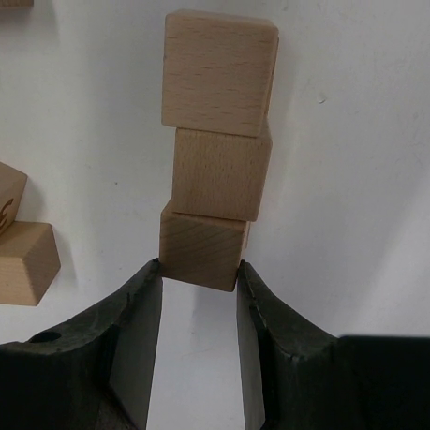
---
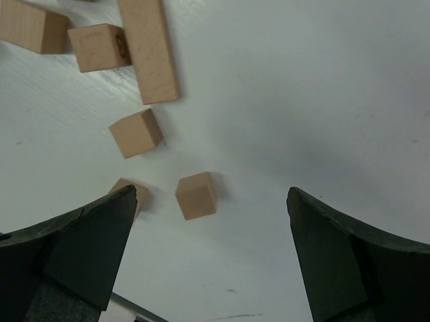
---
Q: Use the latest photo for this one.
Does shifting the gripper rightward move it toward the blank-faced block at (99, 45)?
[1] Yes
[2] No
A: [2]
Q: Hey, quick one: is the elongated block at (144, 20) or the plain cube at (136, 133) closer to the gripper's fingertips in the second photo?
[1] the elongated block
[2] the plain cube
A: [2]
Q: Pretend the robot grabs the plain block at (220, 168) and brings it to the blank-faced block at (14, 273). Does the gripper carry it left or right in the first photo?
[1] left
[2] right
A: [1]
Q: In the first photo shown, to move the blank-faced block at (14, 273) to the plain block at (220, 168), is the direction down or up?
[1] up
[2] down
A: [1]
